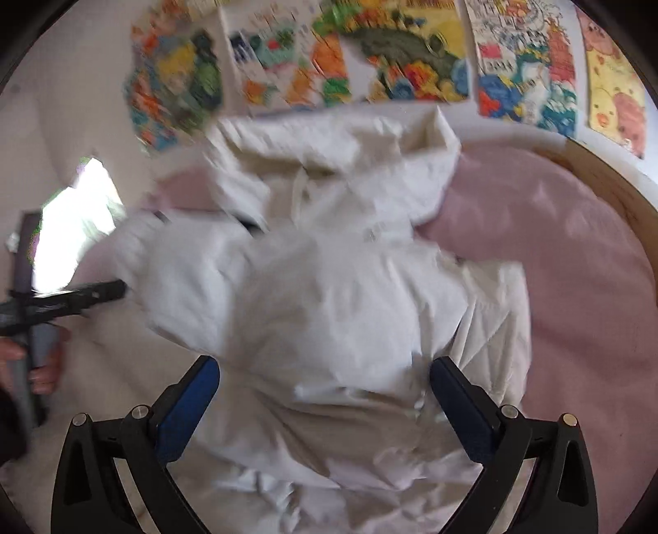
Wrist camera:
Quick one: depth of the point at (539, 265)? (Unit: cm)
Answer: About 17 cm
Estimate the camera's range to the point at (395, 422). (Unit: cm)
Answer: About 9 cm
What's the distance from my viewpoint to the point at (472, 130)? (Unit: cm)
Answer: About 41 cm
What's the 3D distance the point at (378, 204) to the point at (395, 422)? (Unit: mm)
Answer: About 194 mm
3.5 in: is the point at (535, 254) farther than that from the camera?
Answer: Yes
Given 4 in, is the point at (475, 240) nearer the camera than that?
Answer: No
